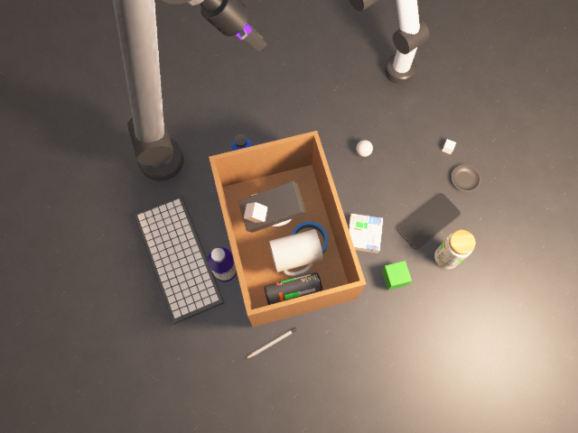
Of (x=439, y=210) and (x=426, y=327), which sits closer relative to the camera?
(x=426, y=327)

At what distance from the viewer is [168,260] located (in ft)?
4.48

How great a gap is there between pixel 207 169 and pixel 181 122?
0.16m

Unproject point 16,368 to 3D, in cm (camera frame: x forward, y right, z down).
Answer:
(129.9, -63.4, 35.4)

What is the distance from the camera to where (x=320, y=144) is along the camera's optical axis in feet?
4.26

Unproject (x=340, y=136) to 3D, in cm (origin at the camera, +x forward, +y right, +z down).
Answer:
(149.4, 13.9, -21.4)

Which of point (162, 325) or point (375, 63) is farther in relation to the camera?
point (375, 63)

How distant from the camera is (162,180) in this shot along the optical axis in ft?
4.75

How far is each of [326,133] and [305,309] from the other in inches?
19.18

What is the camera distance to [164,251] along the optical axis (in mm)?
1373

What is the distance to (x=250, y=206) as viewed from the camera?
1270 mm

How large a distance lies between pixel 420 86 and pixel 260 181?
0.52m

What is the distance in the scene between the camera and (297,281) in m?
1.31

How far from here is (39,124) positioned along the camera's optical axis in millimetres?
1509

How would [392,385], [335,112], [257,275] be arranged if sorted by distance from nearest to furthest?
1. [392,385]
2. [257,275]
3. [335,112]

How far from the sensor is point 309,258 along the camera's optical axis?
129.5 cm

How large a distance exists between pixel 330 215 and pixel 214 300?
13.72 inches

